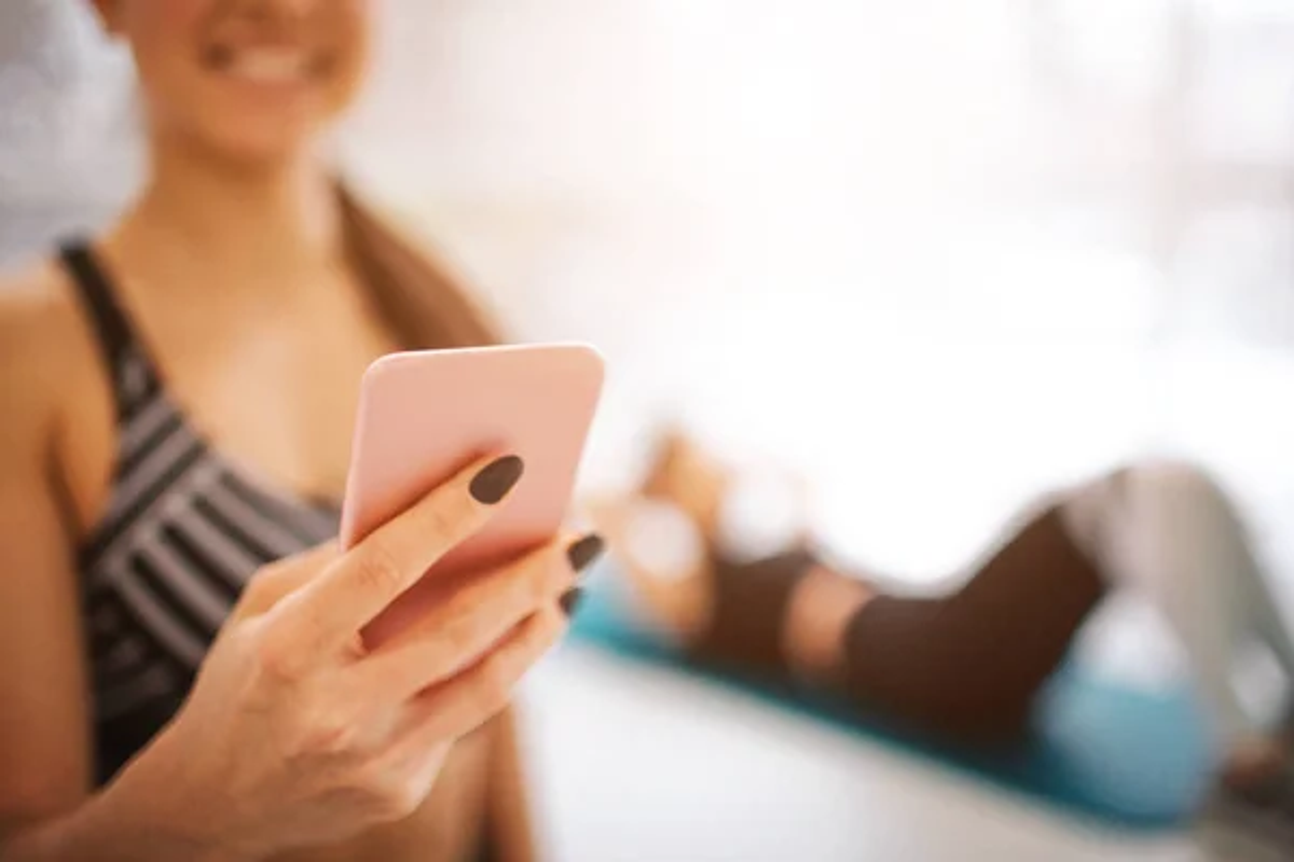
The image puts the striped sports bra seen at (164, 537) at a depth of 4ft.
